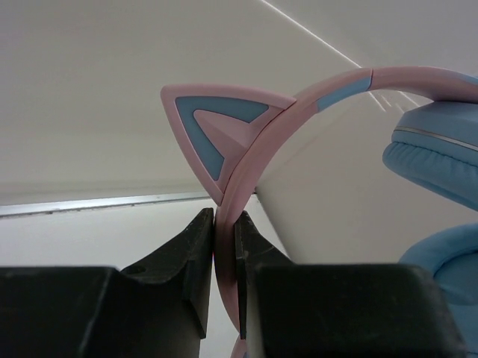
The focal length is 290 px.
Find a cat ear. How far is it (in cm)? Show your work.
Location: (216, 119)
Edges: (166, 86), (249, 146)
Span in the image = √((249 - 166)² + (146 - 86)²) = 102 px
Physical span ≈ 4.4 cm
Distance from the camera = focal length · physical span / span in the image = 290 · 4.4 / 102 = 12.5 cm
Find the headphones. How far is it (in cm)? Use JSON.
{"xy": [229, 128], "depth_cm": 13.0}
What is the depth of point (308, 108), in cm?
12.7
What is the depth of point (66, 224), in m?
0.611
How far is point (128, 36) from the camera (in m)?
0.390
